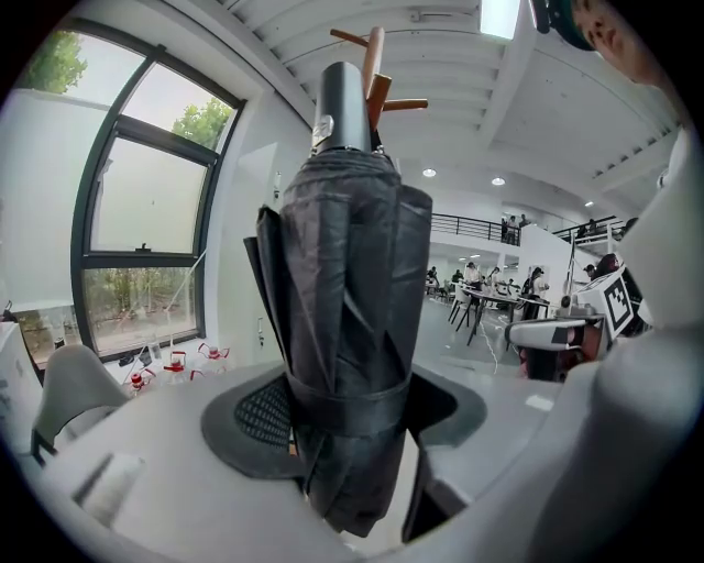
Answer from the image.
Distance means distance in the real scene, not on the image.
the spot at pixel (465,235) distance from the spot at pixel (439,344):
7.1 m
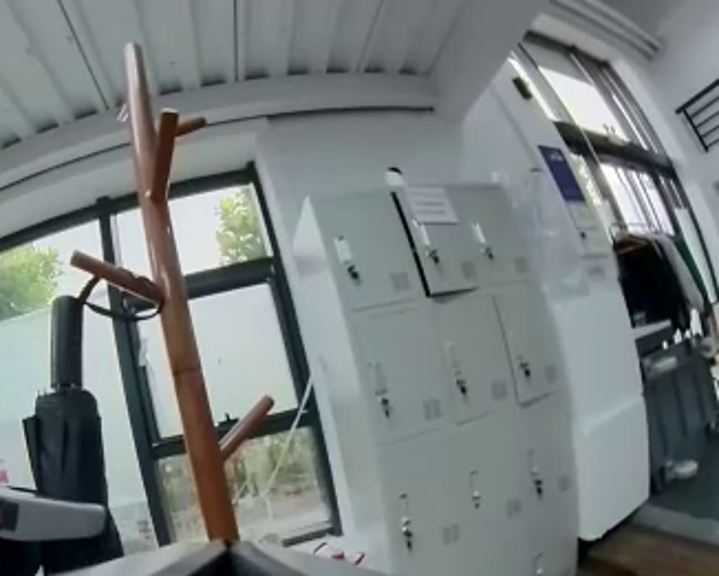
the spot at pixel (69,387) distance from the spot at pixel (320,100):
2.2 m
